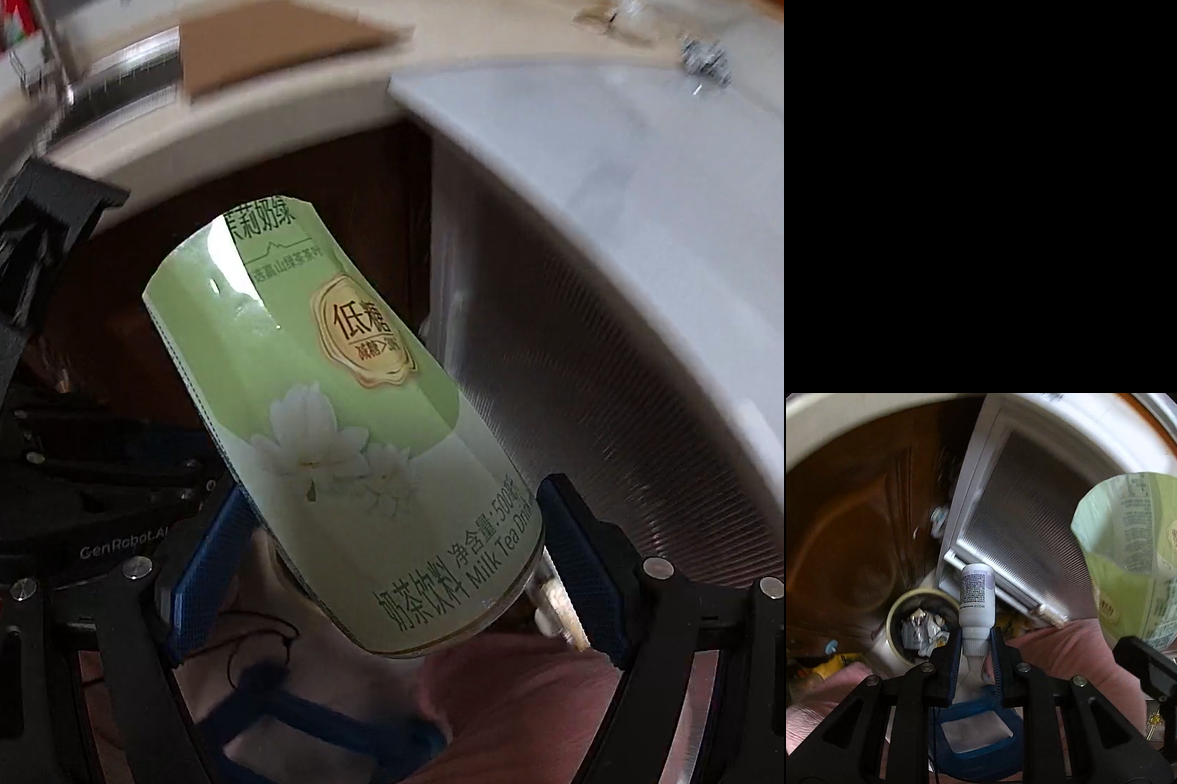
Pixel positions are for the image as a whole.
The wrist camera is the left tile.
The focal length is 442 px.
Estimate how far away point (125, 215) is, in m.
0.231
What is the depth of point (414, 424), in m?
0.094
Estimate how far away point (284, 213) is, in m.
0.104
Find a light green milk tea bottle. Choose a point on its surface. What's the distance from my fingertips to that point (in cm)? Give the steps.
Where the fingertips would meet: at (399, 484), depth ≈ 12.9 cm
Light green milk tea bottle: at (335, 421), depth ≈ 9.0 cm
Forward = object depth − fingertip depth = 9.0 − 12.9 = -3.9 cm
Right of the fingertips ≈ -1.4 cm
Down from the fingertips ≈ -2.4 cm
Total distance = √(forward² + right² + down²) = √((-3.9)² + (-1.4)² + (-2.4)²) = 4.8 cm
